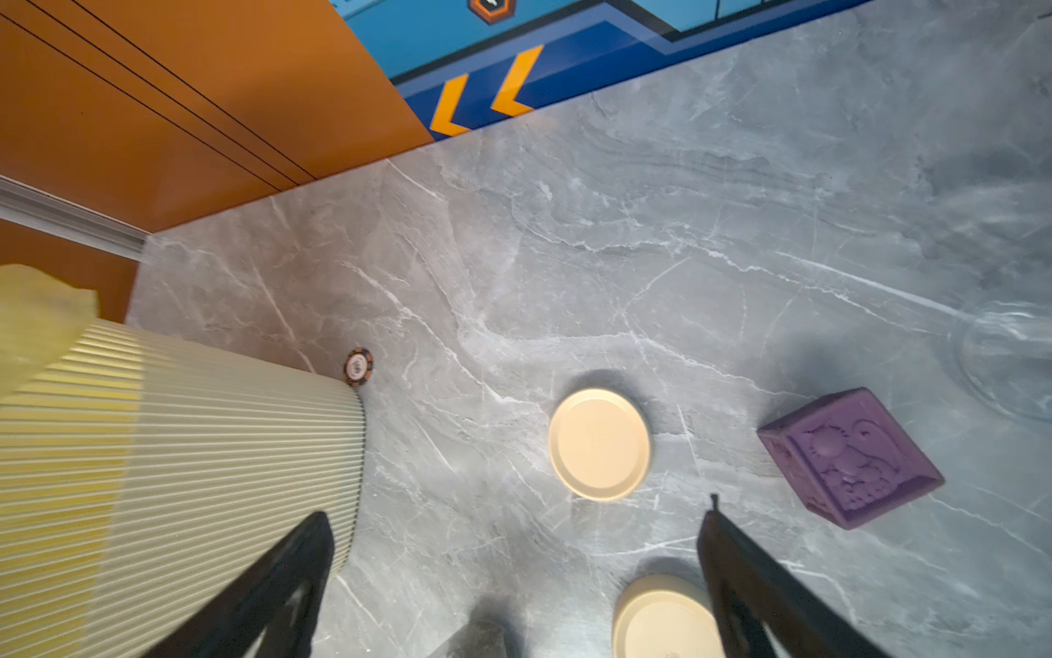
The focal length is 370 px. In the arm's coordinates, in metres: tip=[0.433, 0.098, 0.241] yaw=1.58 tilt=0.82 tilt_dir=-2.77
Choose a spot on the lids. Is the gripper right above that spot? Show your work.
Lids: pixel (599, 443)
Where the gripper would land: (612, 470)
Gap right in the picture ≈ -0.008 m
Gap up in the picture ≈ 0.018 m
Picture right, in the arm's axes = (cos(yaw), sin(yaw)) = (cos(1.58), sin(1.58)) = (-0.009, 1.000)
Picture up, in the arm's axes = (-sin(yaw), cos(yaw)) = (-1.000, -0.009)
Move = gap right × picture right + gap up × picture up = -0.008 × (-0.009, 1.000) + 0.018 × (-1.000, -0.009) = (-0.018, -0.008) m
Goal = tip + move = (0.433, 0.098) + (-0.018, -0.008) = (0.415, 0.090) m
Distance to move = √((-0.018)² + (-0.008)²) = 0.01970 m
Lined up (within 0.02 m)? 0.01970 < 0.02, so yes
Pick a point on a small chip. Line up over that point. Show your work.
Small chip: pixel (358, 367)
Where the gripper would land: (612, 470)
Gap right in the picture ≈ -0.274 m
Gap up in the picture ≈ 0.091 m
Picture right, in the arm's axes = (cos(yaw), sin(yaw)) = (cos(1.58), sin(1.58)) = (-0.009, 1.000)
Picture up, in the arm's axes = (-sin(yaw), cos(yaw)) = (-1.000, -0.009)
Move = gap right × picture right + gap up × picture up = -0.274 × (-0.009, 1.000) + 0.091 × (-1.000, -0.009) = (-0.089, -0.275) m
Goal = tip + move = (0.433, 0.098) + (-0.089, -0.275) = (0.344, -0.177) m
Distance to move = √((-0.089)² + (-0.275)²) = 0.289 m
Lined up before moving (within 0.02 m)? 0.289 ≥ 0.02, so no
